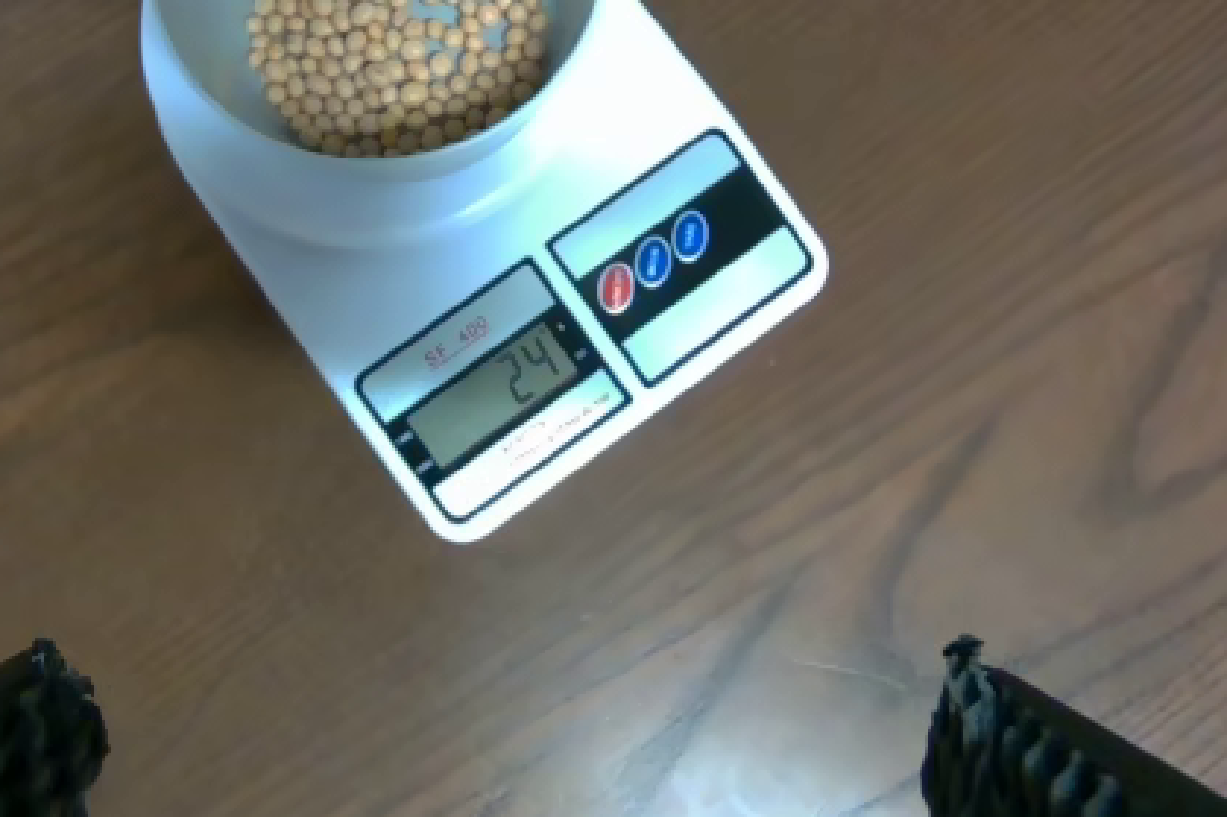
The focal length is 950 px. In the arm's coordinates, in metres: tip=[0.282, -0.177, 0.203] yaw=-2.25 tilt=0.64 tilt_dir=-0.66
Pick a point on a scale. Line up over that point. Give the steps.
Scale: at (516, 279)
Spot straight below the gripper: (524, 606)
Error right in the picture ≈ -0.003 m
Error up in the picture ≈ 0.101 m
Picture right, in the arm's axes = (cos(yaw), sin(yaw)) = (cos(-2.25), sin(-2.25)) = (-0.628, -0.778)
Picture up, in the arm's axes = (-sin(yaw), cos(yaw)) = (0.778, -0.628)
Move = error right * picture right + error up * picture up = -0.003 * (-0.628, -0.778) + 0.101 * (0.778, -0.628) = (0.080, -0.061) m
Target = tip + move = (0.282, -0.177) + (0.080, -0.061) = (0.362, -0.238) m
Distance to move = sqrt(0.080^2 + (-0.061)^2) = 0.101 m
Lined up to begin with (within 0.02 m)? 0.101 >= 0.02, so no
